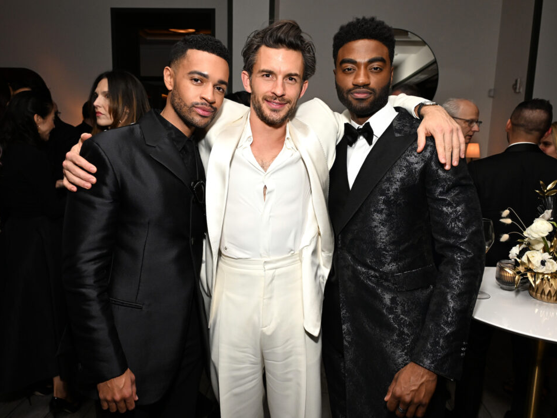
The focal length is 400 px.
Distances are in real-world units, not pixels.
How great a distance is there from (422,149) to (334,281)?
0.64 m

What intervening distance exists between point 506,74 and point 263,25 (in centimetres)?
294

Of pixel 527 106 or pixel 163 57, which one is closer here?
pixel 527 106

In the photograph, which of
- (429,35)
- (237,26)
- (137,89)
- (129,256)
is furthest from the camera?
(429,35)

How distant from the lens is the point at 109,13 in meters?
5.53

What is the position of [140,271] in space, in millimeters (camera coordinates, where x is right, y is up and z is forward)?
(-485, -218, 1402)

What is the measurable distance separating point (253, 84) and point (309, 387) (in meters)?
1.27

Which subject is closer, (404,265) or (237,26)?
(404,265)

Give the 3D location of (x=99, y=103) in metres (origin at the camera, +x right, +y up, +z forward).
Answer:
(-0.95, 0.56, 2.12)

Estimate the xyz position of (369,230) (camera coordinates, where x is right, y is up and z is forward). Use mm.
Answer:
(325, -77, 1446)

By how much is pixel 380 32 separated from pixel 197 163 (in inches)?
33.9

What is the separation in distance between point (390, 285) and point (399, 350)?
9.2 inches

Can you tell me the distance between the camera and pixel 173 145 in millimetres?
1483

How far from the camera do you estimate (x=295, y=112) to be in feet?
5.96

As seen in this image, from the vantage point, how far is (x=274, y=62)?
1.58 m

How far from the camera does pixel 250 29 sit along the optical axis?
3.88 m

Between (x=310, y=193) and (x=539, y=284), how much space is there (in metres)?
1.21

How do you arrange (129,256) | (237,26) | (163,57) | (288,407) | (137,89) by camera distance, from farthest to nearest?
1. (163,57)
2. (237,26)
3. (137,89)
4. (288,407)
5. (129,256)

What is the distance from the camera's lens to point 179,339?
149 centimetres

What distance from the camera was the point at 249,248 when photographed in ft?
5.35

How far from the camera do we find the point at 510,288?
2.05 metres

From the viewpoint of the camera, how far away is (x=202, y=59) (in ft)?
5.07

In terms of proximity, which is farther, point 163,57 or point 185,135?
point 163,57
